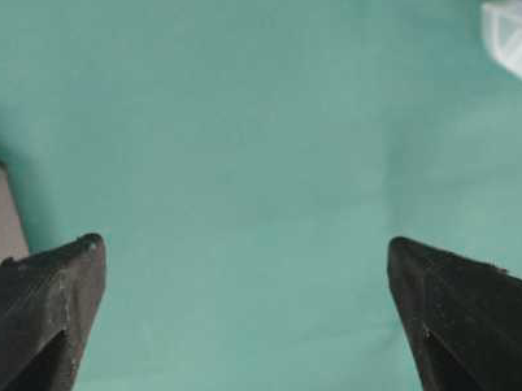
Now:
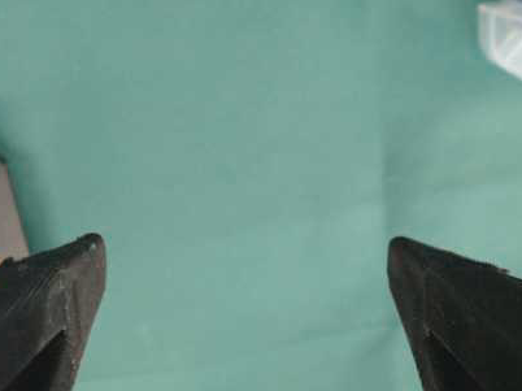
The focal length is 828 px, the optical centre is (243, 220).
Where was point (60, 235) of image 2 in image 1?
[61, 236]
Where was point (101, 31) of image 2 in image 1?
[99, 36]
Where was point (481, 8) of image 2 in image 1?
[484, 7]
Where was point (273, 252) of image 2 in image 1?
[275, 253]
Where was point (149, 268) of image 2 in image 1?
[152, 269]
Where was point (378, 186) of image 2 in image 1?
[380, 186]
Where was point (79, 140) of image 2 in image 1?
[79, 144]
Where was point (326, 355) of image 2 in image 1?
[330, 354]
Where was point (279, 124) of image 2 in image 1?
[279, 125]
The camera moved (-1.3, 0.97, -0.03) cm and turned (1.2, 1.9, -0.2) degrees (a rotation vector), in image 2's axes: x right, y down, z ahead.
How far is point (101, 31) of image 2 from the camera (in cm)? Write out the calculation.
In image 1: (99, 36)
Lens distortion: small
Corrected for the turn = (99, 36) rotated by (-1.2, -1.9, 0.2) degrees = (72, 52)
Shift in x = 72 − 101 = -29 px
Pixels from centre = 72 − 243 = -171 px
Depth = (focal length × move right − pixels from centre × move ahead) / shift = (828 × (-1.3) − (-171) × (-0.03)) / (-29) = (-1076.4 − 5.13) / (-29) = -1081.53 / (-29) = 37.3 cm
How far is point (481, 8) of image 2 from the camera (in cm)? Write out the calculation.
In image 1: (484, 7)
Lens distortion: small
Corrected for the turn = (484, 7) rotated by (-1.2, -1.9, 0.2) degrees = (454, 28)
Shift in x = 454 − 481 = -27 px
Pixels from centre = 454 − 243 = 211 px
Depth = (focal length × move right − pixels from centre × move ahead) / shift = (828 × (-1.3) − 211 × (-0.03)) / (-27) = (-1076.4 − (-6.33)) / (-27) = -1070.07 / (-27) = 39.6 cm
